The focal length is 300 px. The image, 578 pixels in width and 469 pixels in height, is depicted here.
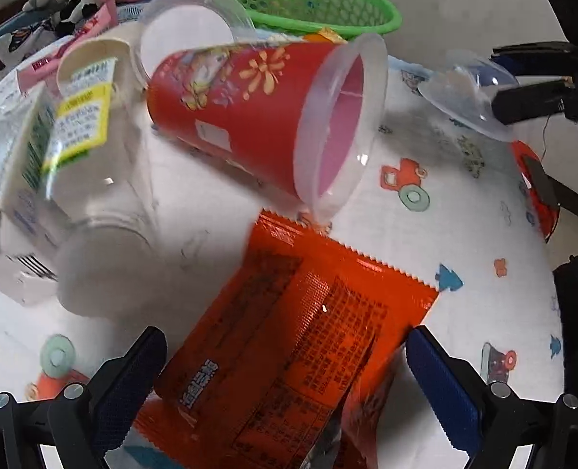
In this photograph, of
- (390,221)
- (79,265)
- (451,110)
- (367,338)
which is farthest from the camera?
(390,221)

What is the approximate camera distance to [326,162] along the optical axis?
0.550ft

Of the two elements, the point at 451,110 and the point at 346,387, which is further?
the point at 451,110

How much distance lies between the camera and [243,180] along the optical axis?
0.161 metres

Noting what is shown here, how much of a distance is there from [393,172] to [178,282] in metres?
0.141

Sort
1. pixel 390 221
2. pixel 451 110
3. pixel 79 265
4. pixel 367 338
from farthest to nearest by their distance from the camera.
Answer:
pixel 390 221
pixel 451 110
pixel 367 338
pixel 79 265

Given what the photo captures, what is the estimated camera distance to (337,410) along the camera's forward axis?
0.100 metres

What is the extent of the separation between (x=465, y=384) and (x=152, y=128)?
0.712ft

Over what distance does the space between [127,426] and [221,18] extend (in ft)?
0.822

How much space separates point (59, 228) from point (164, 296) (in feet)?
0.182

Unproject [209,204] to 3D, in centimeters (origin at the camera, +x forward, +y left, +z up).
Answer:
(15.0, 4.1, 1.6)

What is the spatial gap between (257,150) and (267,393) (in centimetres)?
8.9

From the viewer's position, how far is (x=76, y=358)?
0.100m

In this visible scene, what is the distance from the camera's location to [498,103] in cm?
10.8

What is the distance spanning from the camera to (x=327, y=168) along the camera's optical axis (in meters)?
0.167

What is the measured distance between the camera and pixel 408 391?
110 mm

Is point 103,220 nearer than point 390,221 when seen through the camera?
Yes

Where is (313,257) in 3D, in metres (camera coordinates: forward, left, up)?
(0.119, -0.010, -0.009)

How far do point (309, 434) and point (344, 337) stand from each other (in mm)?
38

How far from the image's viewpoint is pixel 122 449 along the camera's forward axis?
0.084 metres

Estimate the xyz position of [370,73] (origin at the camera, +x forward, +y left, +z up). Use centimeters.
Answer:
(13.5, -4.3, 8.5)

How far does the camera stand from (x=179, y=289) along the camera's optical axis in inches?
4.91
